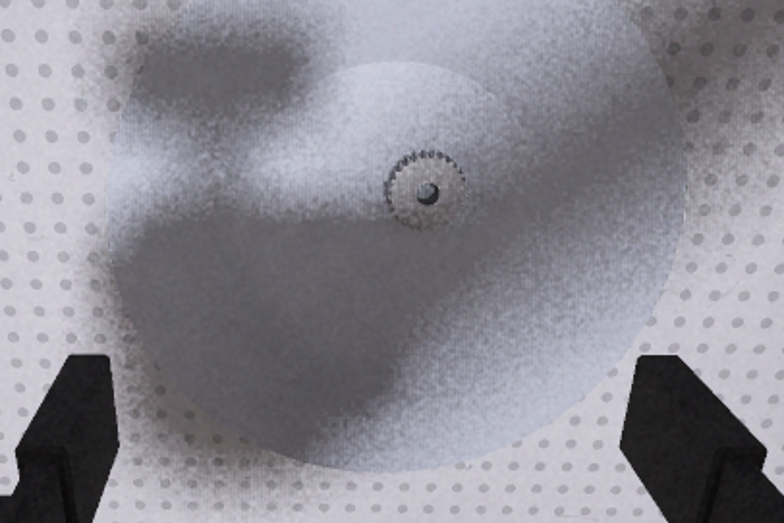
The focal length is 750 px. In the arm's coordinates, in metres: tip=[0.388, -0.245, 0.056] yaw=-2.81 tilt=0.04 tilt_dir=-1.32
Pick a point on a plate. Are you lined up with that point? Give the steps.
Plate: at (311, 234)
Spot straight below the gripper: (331, 190)
Gap right in the picture: about -0.006 m
Gap up in the picture: about -0.014 m
Picture right, in the arm's axes = (cos(yaw), sin(yaw)) = (cos(-2.81), sin(-2.81)) = (-0.946, -0.326)
Picture up, in the arm's axes = (-sin(yaw), cos(yaw)) = (0.326, -0.946)
Move = gap right * picture right + gap up * picture up = -0.006 * (-0.946, -0.326) + (-0.014) * (0.326, -0.946) = (0.001, 0.015) m
New position = tip + move = (0.388, -0.245) + (0.001, 0.015) = (0.389, -0.230) m
Distance to move = sqrt(0.001^2 + 0.015^2) = 0.015 m
Lined up (within 0.02 m)? 0.015 < 0.02, so yes
